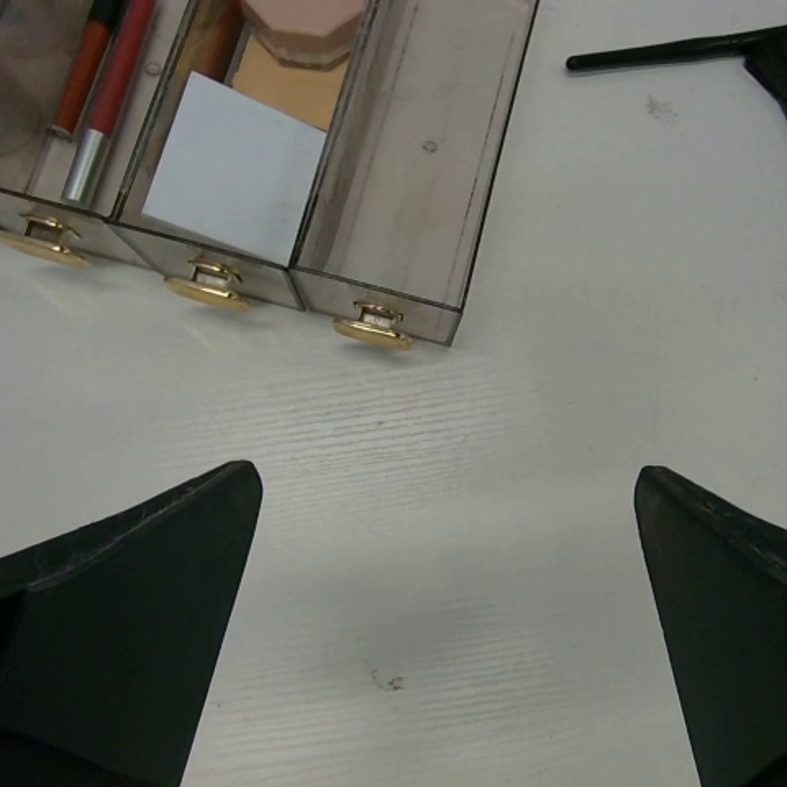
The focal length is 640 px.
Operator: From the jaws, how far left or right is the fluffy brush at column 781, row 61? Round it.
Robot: It comes to 19 centimetres right.
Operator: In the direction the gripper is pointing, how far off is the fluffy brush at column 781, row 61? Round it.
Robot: 32 centimetres forward.
